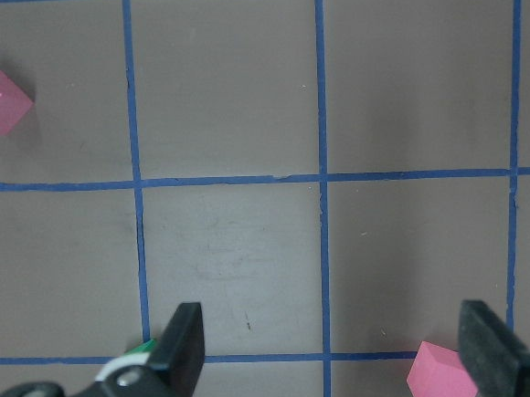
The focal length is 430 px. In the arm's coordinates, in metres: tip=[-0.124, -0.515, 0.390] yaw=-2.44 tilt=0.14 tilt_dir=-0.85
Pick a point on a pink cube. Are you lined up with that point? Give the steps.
Pink cube: pixel (443, 389)
Where the gripper would land: (316, 216)
Offset right in the picture: about 0.146 m
Offset up in the picture: about -0.201 m
Picture right, in the arm's axes = (cos(yaw), sin(yaw)) = (cos(-2.44), sin(-2.44)) = (-0.764, -0.645)
Picture up, in the arm's axes = (-sin(yaw), cos(yaw)) = (0.645, -0.764)
Move = offset right * picture right + offset up * picture up = 0.146 * (-0.764, -0.645) + (-0.201) * (0.645, -0.764) = (-0.241, 0.059) m
Goal = tip + move = (-0.124, -0.515) + (-0.241, 0.059) = (-0.365, -0.456) m
Length of the move = sqrt((-0.241)^2 + 0.059^2) = 0.248 m
Lined up (within 0.02 m)? 0.248 >= 0.02, so no
